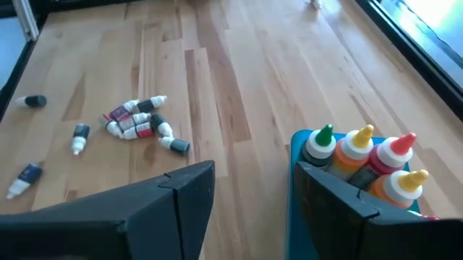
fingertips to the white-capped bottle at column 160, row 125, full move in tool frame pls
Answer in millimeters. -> 127 millimeters left / 62 millimeters down / 241 millimeters forward
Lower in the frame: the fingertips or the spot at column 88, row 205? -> the spot at column 88, row 205
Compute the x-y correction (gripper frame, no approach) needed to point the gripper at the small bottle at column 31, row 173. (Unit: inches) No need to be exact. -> 12 inches left / 5 inches down
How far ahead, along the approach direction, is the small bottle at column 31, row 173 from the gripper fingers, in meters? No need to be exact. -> 0.19 meters
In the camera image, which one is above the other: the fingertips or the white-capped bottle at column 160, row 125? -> the white-capped bottle at column 160, row 125
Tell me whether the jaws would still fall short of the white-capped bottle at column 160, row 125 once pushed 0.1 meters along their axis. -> yep
